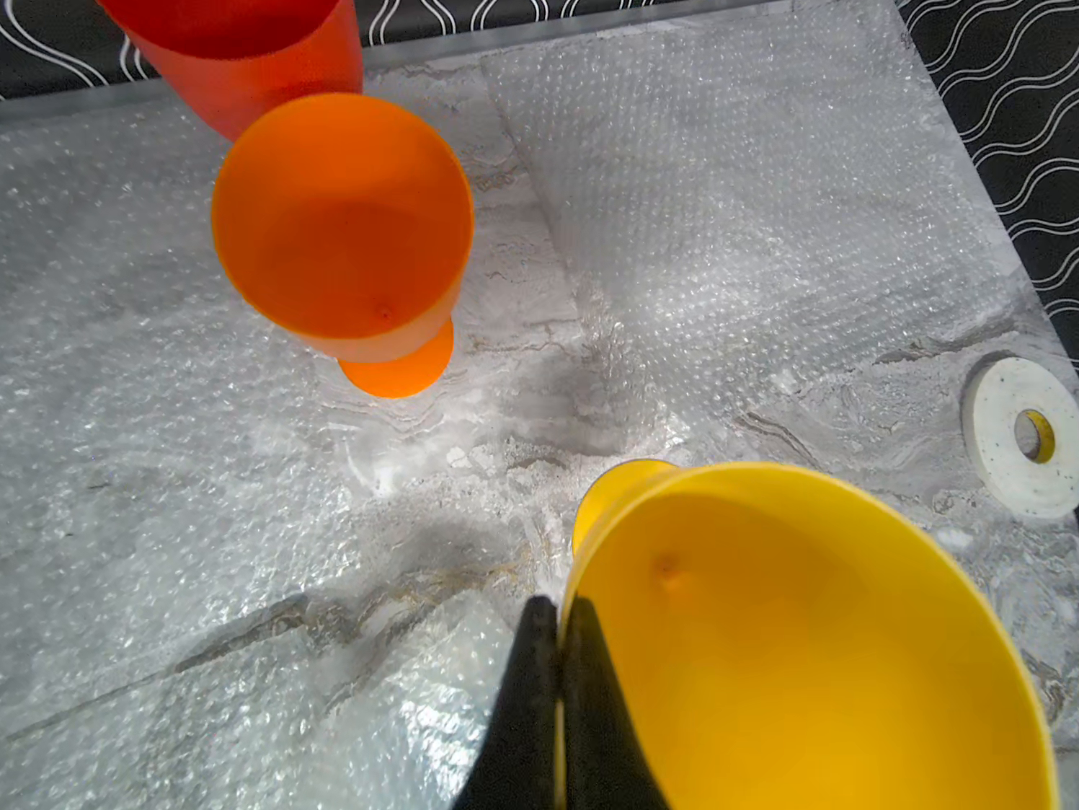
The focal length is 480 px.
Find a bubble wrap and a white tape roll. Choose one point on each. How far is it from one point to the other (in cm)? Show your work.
Bubble wrap: pixel (771, 216), depth: about 40.0 cm
White tape roll: pixel (1040, 483), depth: about 40.0 cm
Difference in the image plane: about 30.4 cm
Depth difference = 40.0 - 40.0 = 0.0 cm
Total distance = sqrt(difference in the image plane^2 + depth difference^2) = sqrt(30.4^2 + 0.0^2) = 30.4 cm
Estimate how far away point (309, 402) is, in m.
0.30
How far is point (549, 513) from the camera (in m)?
0.32
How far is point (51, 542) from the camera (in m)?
0.26
